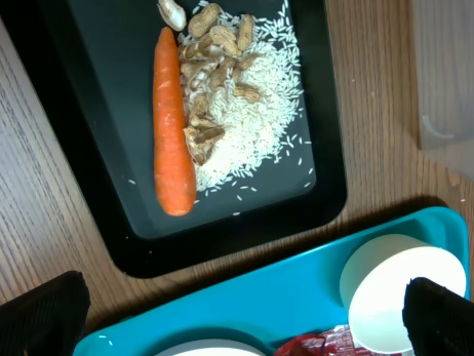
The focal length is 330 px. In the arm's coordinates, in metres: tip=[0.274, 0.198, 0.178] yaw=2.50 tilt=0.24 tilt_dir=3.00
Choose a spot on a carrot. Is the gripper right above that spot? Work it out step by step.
Carrot: pixel (174, 166)
Spot straight below the gripper: (199, 146)
Error right in the picture ≈ -0.018 m
Error up in the picture ≈ -0.014 m
Picture right, in the arm's axes = (cos(yaw), sin(yaw)) = (cos(2.50), sin(2.50)) = (-0.801, 0.598)
Picture up, in the arm's axes = (-sin(yaw), cos(yaw)) = (-0.598, -0.801)
Move = error right × picture right + error up × picture up = -0.018 × (-0.801, 0.598) + (-0.014) × (-0.598, -0.801) = (0.023, 0.000) m
Target = tip + move = (0.274, 0.198) + (0.023, 0.000) = (0.297, 0.198) m
Distance to move = √(0.023² + 0.000²) = 0.023 m
Lined up (within 0.02 m)? 0.023 ≥ 0.02, so no
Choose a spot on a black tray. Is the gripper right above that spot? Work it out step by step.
Black tray: pixel (83, 29)
Spot straight below the gripper: (199, 146)
Error right in the picture ≈ -0.074 m
Error up in the picture ≈ 0.079 m
Picture right, in the arm's axes = (cos(yaw), sin(yaw)) = (cos(2.50), sin(2.50)) = (-0.801, 0.598)
Picture up, in the arm's axes = (-sin(yaw), cos(yaw)) = (-0.598, -0.801)
Move = error right × picture right + error up × picture up = -0.074 × (-0.801, 0.598) + 0.079 × (-0.598, -0.801) = (0.012, -0.108) m
Target = tip + move = (0.274, 0.198) + (0.012, -0.108) = (0.286, 0.090) m
Distance to move = √(0.012² + (-0.108)²) = 0.109 m
Lined up (within 0.02 m)? 0.109 ≥ 0.02, so no
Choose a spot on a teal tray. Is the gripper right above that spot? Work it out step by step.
Teal tray: pixel (277, 304)
Spot straight below the gripper: (199, 146)
Error right in the picture ≈ 0.075 m
Error up in the picture ≈ -0.177 m
Picture right, in the arm's axes = (cos(yaw), sin(yaw)) = (cos(2.50), sin(2.50)) = (-0.801, 0.598)
Picture up, in the arm's axes = (-sin(yaw), cos(yaw)) = (-0.598, -0.801)
Move = error right × picture right + error up × picture up = 0.075 × (-0.801, 0.598) + (-0.177) × (-0.598, -0.801) = (0.046, 0.187) m
Target = tip + move = (0.274, 0.198) + (0.046, 0.187) = (0.320, 0.385) m
Distance to move = √(0.046² + 0.187²) = 0.193 m
Lined up (within 0.02 m)? 0.193 ≥ 0.02, so no
